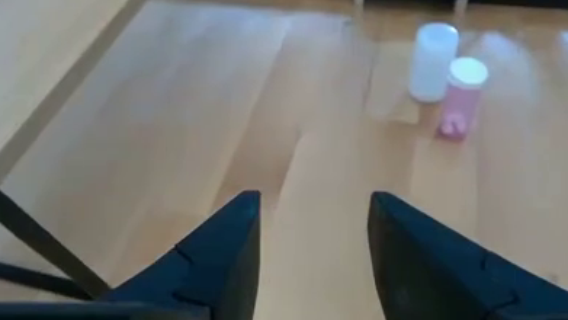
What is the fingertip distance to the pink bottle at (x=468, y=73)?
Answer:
About 0.267 m
